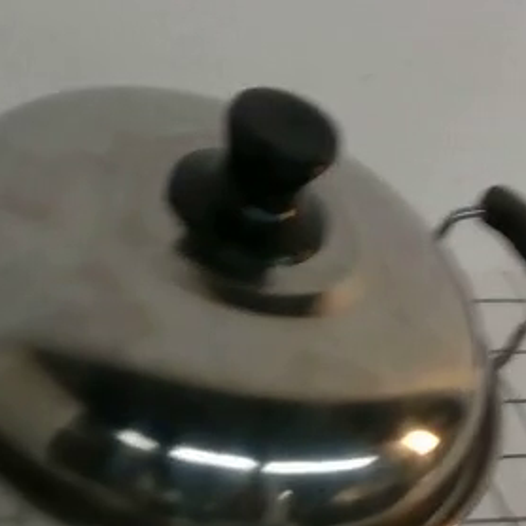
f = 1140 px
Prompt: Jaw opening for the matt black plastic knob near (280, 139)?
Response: 3.3 centimetres

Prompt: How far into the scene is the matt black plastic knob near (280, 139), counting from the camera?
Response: 34.1 centimetres

